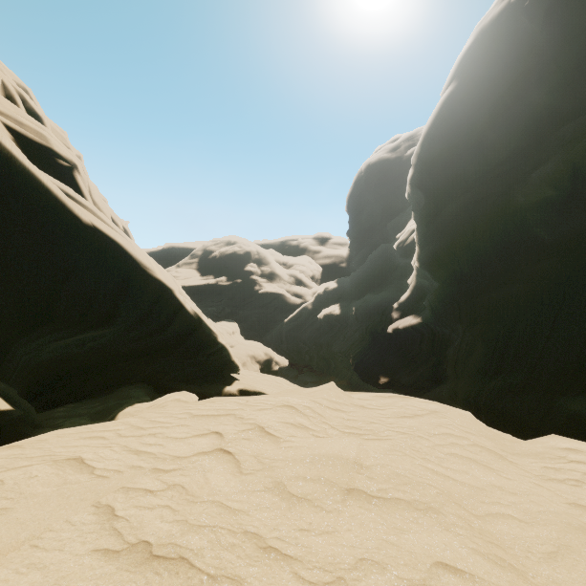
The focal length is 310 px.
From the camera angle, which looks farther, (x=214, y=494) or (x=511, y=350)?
(x=511, y=350)

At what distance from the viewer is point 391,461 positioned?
316 centimetres

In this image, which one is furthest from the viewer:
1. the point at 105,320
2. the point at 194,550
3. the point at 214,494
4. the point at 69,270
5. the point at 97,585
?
the point at 105,320

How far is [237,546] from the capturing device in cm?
195

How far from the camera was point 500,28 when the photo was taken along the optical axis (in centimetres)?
2052

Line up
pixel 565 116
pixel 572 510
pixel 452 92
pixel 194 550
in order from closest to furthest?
pixel 194 550, pixel 572 510, pixel 565 116, pixel 452 92

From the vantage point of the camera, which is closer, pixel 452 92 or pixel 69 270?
pixel 69 270

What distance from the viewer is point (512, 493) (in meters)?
3.12

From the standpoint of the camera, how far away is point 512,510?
2.88 m

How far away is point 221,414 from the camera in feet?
12.7

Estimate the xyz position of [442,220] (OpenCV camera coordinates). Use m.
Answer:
(13.00, -6.33, 26.36)

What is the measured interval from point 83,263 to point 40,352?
3919 millimetres

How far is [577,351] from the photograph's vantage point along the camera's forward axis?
1465 centimetres

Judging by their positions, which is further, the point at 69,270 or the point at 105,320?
the point at 105,320

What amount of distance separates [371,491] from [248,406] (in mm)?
1965

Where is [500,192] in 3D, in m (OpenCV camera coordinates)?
(14.63, -7.08, 21.25)

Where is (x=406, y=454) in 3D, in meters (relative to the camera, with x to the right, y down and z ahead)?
(1.26, 1.78, 3.37)

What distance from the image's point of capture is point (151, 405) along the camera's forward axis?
892cm

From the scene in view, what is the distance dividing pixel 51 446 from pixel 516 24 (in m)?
30.3

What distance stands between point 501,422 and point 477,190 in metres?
16.1

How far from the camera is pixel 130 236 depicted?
15.1m

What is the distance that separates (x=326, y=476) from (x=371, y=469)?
1.66 ft

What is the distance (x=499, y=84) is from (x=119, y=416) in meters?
28.8
